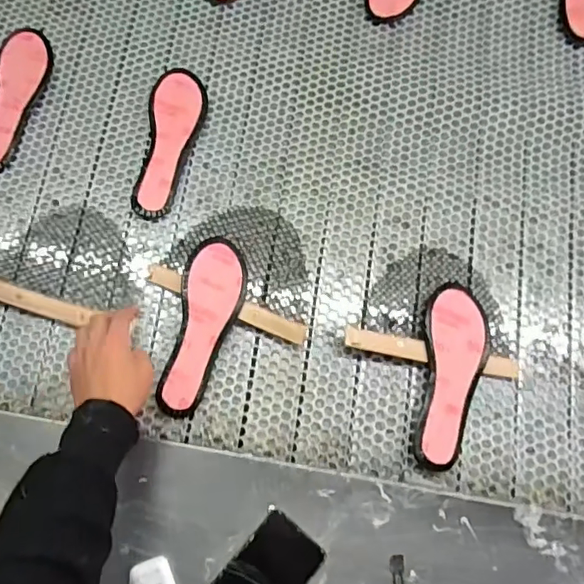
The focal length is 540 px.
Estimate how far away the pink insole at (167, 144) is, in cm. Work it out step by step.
Opposite edges: (190, 71), (136, 214)
Actual span ≈ 21.4 cm
Span in pixels = √((190 - 136)² + (214 - 71)²) = 153 px
Distance = focal length · actual span / span in pixels = 540 · 21.4 / 153 = 75.5 cm
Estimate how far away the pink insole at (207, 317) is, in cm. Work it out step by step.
Opposite edges: (223, 237), (181, 418)
Actual span ≈ 23.6 cm
Span in pixels = √((223 - 181)² + (418 - 237)²) = 186 px
Distance = focal length · actual span / span in pixels = 540 · 23.6 / 186 = 68.5 cm
